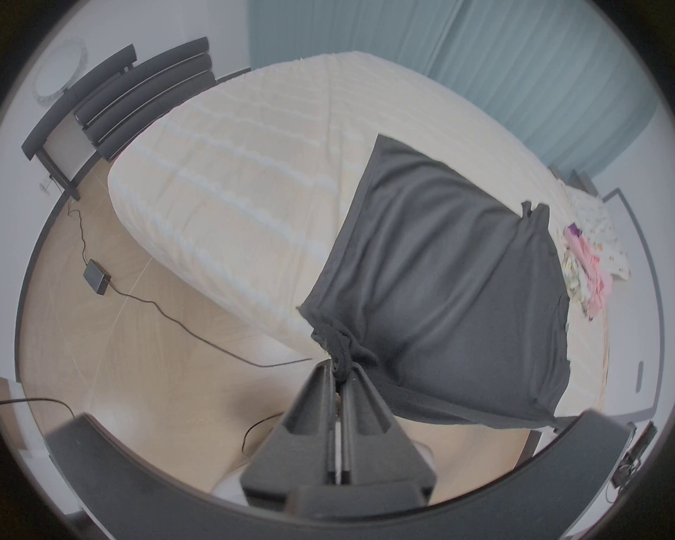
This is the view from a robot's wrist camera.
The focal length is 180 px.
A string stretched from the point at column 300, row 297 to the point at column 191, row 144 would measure 32.0 cm.
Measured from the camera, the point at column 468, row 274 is 20.6 cm away.
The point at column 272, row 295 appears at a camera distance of 18.1 cm.
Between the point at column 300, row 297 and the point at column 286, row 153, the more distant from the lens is the point at column 286, row 153.
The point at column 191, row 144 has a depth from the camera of 21.8 cm.
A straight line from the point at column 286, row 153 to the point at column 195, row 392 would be 72.3 cm long.
